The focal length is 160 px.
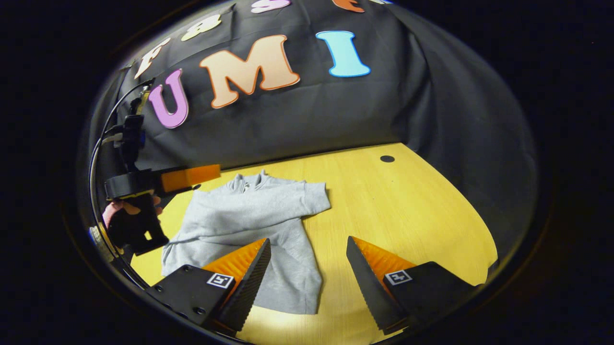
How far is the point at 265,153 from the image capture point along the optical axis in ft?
2.061

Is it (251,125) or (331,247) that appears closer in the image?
(331,247)

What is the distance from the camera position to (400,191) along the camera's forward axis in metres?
0.331

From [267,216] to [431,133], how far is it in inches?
30.56

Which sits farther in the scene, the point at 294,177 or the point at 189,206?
the point at 294,177

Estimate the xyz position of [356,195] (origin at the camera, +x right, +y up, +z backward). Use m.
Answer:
(0.120, -0.054, -0.362)

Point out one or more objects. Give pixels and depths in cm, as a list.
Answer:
- grey long-sleeved garment (249,215): 33.1 cm
- yellow wooden table (407,215): 26.4 cm

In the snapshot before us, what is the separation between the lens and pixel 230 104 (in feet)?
1.653

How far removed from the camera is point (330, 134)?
0.577 meters

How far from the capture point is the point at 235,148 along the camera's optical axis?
2.008 feet

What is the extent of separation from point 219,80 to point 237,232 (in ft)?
2.069

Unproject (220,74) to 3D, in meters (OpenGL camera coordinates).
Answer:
(-0.352, 0.468, -0.411)

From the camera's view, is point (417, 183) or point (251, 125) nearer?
point (417, 183)

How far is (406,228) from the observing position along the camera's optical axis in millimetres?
238

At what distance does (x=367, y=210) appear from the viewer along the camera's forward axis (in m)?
0.313

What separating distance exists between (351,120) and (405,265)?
1.879 ft

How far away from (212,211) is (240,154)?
14.79 inches

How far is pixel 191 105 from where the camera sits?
461mm
